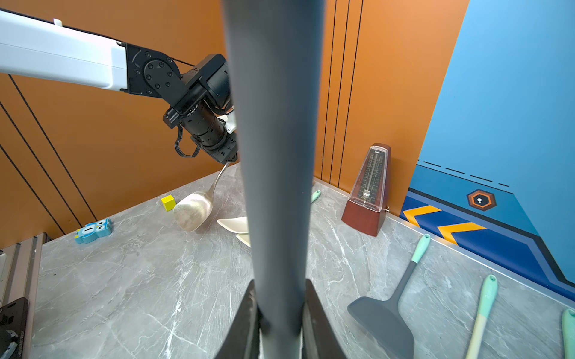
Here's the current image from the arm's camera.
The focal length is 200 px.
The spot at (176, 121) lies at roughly thirty-two centimetres from the camera.
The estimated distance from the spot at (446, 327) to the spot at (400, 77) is forty-seven centimetres.
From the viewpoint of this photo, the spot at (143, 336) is thirty-three centimetres away.
